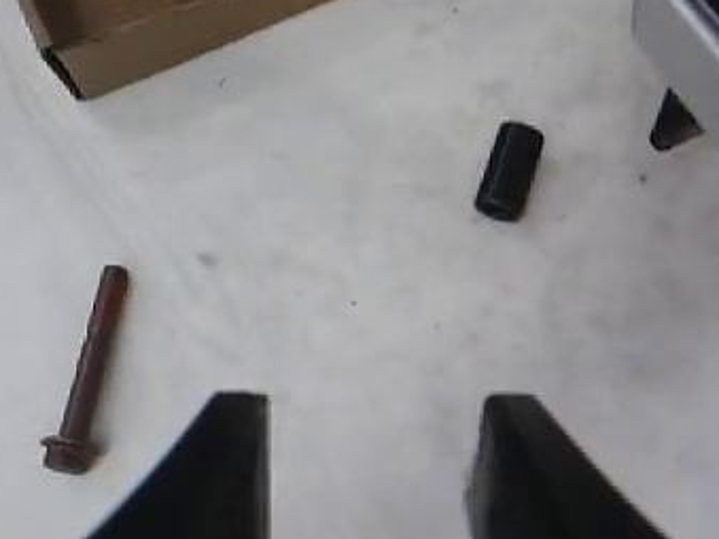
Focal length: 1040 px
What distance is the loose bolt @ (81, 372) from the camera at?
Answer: Maybe 374mm.
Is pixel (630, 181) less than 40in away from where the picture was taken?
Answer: Yes.
